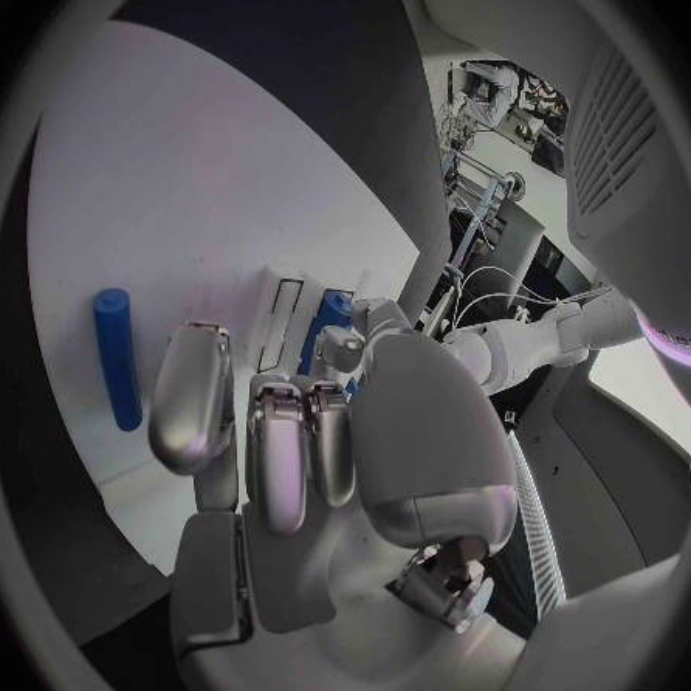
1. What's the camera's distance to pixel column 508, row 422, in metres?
2.637 metres.
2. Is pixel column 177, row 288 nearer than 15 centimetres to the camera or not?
Yes.
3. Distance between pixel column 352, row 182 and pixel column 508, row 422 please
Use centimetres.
377.7 centimetres.
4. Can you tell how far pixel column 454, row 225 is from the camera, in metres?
1.639 metres.
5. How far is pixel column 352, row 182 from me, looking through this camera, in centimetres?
13.3 centimetres.
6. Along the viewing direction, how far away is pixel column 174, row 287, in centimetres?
7.4 centimetres.
